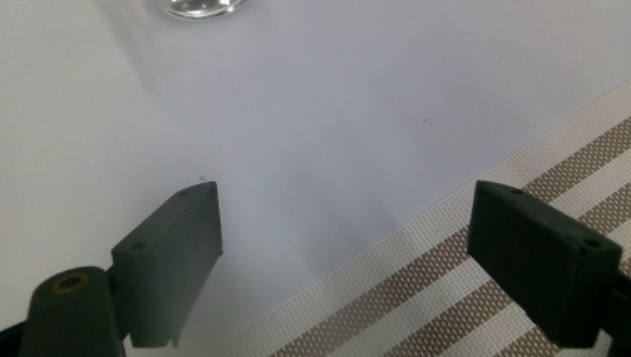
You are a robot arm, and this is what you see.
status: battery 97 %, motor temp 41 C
How far from the camera would you say the point at (127, 79) is? (Unit: centimetres) 16.7 centimetres
Say the depth of the point at (69, 149). (Unit: centimetres) 15.6 centimetres
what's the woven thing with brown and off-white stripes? A placemat, by the look of it
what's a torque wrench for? It tightens a bolt or nut to a set torque.
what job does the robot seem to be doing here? The gripper is open and empty over a tabletop, maybe about to pick something up, but the exact task isn't clear.
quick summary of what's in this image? Two dark gripper fingers are open over a white surface with a striped woven mat at the lower right and the base of something clear, probably a glass, at the top edge.
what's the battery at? The battery is at 97 %.
Looking at this photo, what's the depth of the point at (319, 82)? (Unit: centimetres) 16.4 centimetres
Which one is more distant from the lens: the point at (371, 34) or the striped placemat at pixel (476, 298)? The point at (371, 34)
